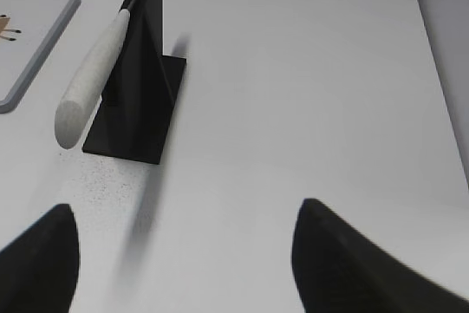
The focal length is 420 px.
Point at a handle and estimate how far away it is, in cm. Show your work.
Location: (82, 94)
Opposite edges: (78, 70), (105, 83)
Apparent size = sqrt((105 - 78)^2 + (83 - 70)^2) = 30 px
Physical size: about 2.0 cm
Distance from the camera = focal length * physical size / apparent size = 420 * 2.0 / 30 = 28.0 cm
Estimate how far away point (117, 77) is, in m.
0.336
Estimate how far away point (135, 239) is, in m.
0.369
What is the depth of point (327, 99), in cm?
48.6
